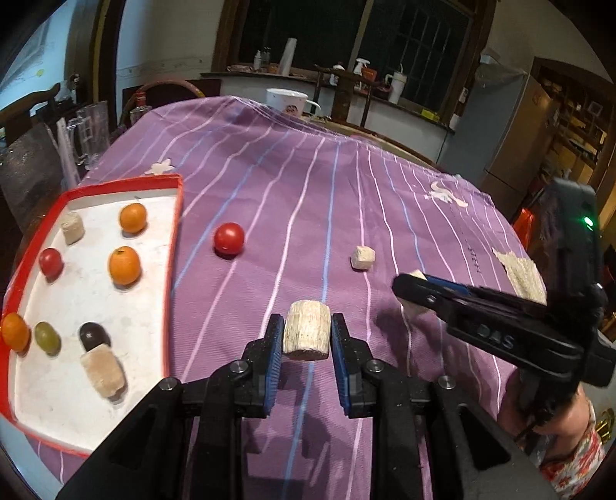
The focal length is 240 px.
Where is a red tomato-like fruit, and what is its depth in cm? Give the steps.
Pixel: (230, 235)
Edges: (229, 222), (229, 255)
Size in pixels = 255 - 222 = 33 px
Physical size: about 3.1 cm
Distance from the camera = focal length * physical size / size in pixels = 240 * 3.1 / 33 = 22.5 cm
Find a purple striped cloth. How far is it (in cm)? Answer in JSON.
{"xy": [308, 193], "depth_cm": 32.7}
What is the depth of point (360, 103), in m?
1.338
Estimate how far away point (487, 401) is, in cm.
15.4
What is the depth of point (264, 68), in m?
1.183
